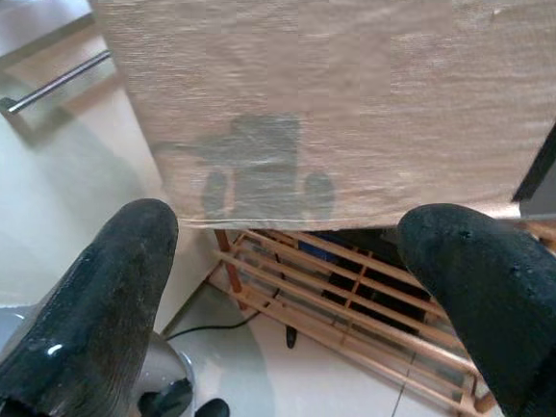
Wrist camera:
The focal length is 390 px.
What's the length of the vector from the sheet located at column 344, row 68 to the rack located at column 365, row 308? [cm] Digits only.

63.0

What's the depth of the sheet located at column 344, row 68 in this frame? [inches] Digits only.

9.7

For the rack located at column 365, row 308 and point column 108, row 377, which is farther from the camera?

rack located at column 365, row 308

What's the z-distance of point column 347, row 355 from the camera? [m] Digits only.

0.835

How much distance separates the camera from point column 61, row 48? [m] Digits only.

0.457

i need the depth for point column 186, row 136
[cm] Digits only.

30.6

